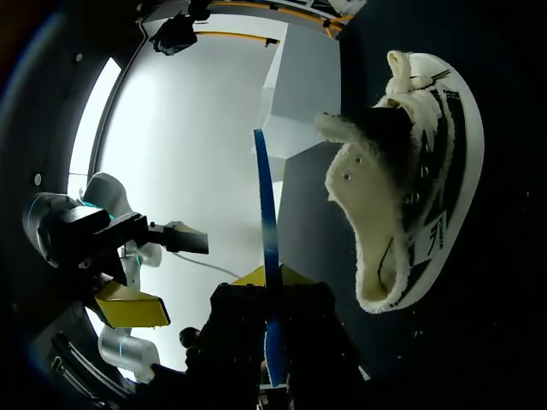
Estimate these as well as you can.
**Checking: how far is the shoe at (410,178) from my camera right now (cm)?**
7 centimetres

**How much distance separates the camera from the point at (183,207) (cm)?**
141 centimetres

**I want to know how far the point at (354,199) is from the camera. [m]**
0.15 metres

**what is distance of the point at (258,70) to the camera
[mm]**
1321 millimetres

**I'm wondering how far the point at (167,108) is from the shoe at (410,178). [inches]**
70 inches

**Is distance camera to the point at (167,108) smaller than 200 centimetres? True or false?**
true

